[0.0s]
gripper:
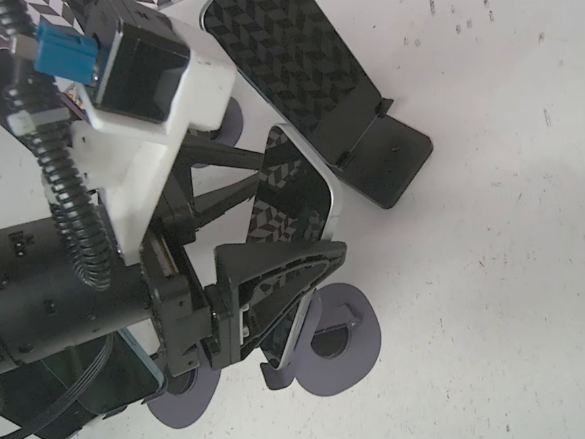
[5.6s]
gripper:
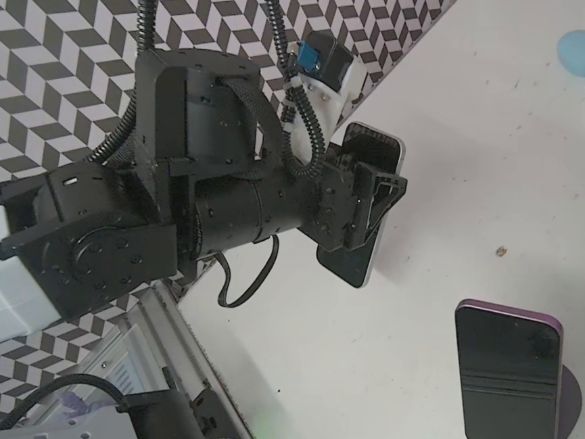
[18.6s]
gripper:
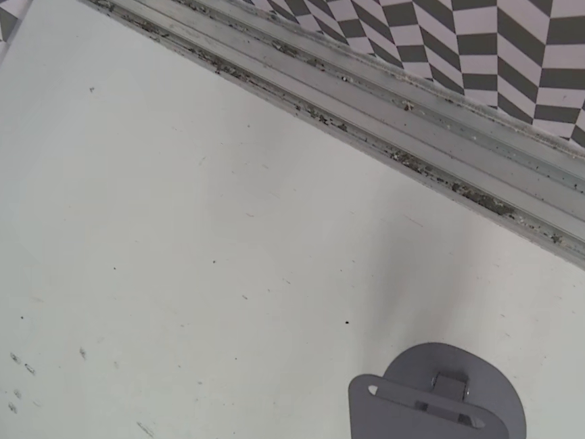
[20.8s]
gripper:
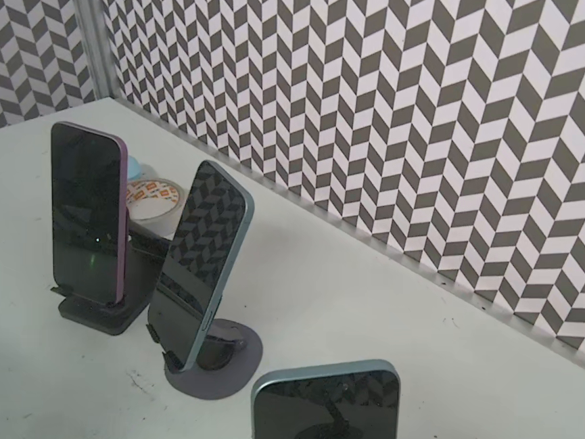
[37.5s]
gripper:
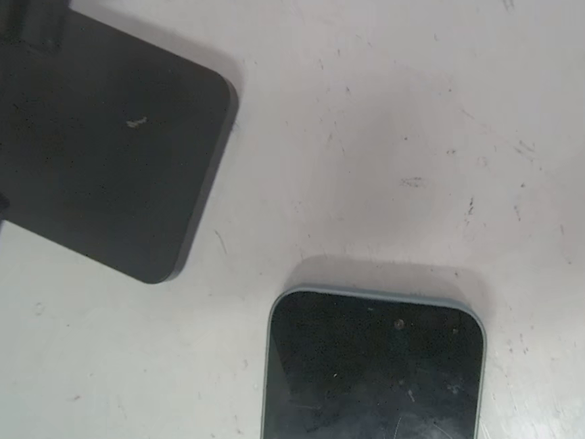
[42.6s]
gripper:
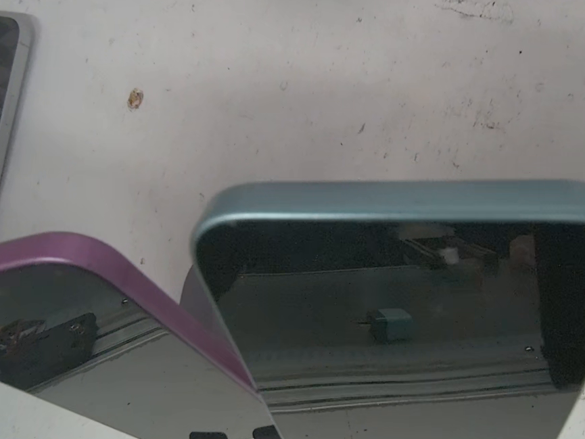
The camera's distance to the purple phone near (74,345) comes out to 13 cm.
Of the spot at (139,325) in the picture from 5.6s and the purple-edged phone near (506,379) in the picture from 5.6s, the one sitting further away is the spot at (139,325) in the picture from 5.6s.
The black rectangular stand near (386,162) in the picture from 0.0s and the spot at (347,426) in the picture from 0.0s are 20 cm apart.
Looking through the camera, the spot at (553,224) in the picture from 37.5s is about 14 cm away.
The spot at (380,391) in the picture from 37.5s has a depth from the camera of 14 cm.
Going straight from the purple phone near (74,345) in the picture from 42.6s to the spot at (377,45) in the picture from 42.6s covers 20 cm.
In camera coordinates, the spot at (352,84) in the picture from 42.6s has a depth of 25 cm.
